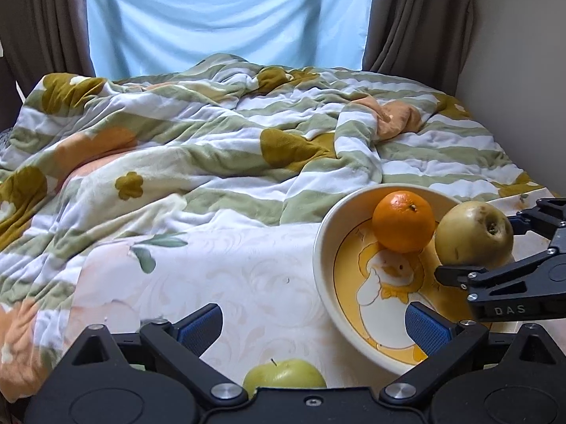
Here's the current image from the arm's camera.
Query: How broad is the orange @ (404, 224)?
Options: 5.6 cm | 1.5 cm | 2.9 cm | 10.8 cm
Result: 5.6 cm
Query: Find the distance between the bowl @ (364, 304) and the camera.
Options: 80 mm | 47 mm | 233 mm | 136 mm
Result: 233 mm
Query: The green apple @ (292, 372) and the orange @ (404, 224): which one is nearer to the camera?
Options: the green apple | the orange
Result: the green apple
